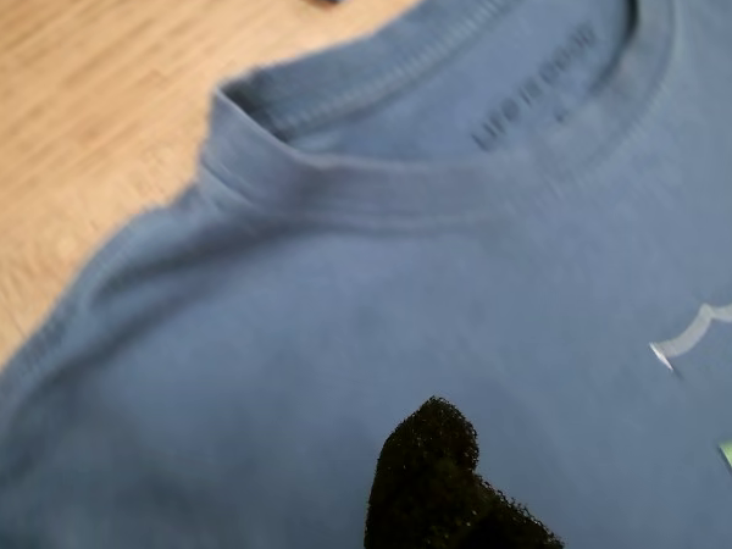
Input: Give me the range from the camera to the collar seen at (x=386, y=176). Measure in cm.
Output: Approximately 13.3cm.
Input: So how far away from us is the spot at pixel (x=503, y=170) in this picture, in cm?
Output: Approximately 14.1cm.
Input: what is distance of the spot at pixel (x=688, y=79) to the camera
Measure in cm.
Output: Approximately 15.0cm.
